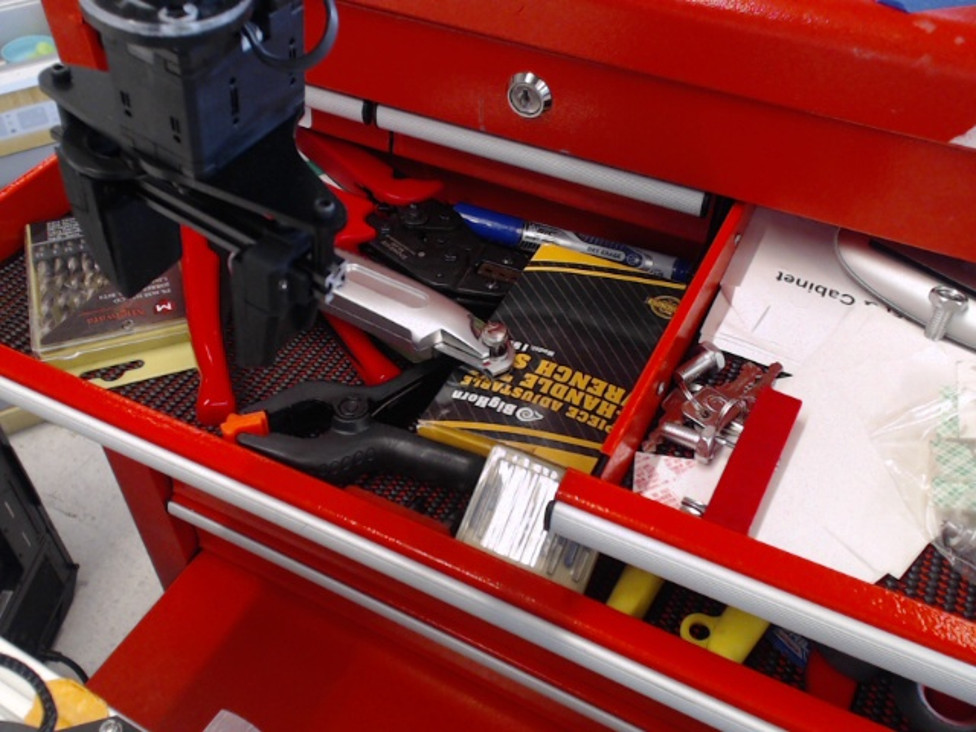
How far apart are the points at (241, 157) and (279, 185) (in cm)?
1.5
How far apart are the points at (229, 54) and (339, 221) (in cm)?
4.8
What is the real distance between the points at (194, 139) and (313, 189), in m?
0.03
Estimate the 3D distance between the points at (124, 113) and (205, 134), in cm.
2.3
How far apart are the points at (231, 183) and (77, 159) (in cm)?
5.5
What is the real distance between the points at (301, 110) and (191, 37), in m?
0.06
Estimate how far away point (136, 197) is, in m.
0.27
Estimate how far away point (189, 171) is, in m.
0.24
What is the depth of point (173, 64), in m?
0.21
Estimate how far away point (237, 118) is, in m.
0.24
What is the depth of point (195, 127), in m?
0.23
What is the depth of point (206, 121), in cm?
22.9
